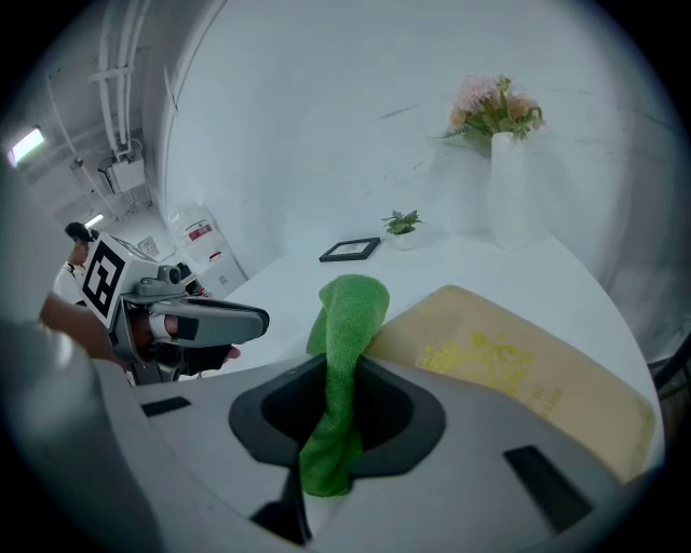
Input: Pixel column 311, row 166 — depth?
Options: 4 in | 8 in | 2 in | 18 in
Output: 18 in
Input: How far into the scene is pixel column 233, row 270, counting from the camera?
Options: 72 in | 47 in
Output: 47 in
Input: What's the distance to pixel column 314, row 256 from the camera position?
Options: 11 in | 22 in
Output: 22 in
Input: Estimate the distance that separates pixel column 311, row 166 and pixel column 233, row 270.
Options: 78 in | 45 in
Output: 45 in
Input: How far does pixel column 259, row 301 lie from the point of view of this shot?
Options: 33 in | 16 in
Output: 16 in
Input: Say the depth of pixel column 341, row 221.
Options: 20 in | 11 in | 6 in | 3 in
Output: 20 in
Input: how far away is pixel column 423, row 184 from the camera in this shot
Options: 13 in | 23 in
Output: 13 in
Input: How far away does pixel column 259, row 260 sit from the point where this was shot?
Options: 38 in | 53 in
Output: 38 in
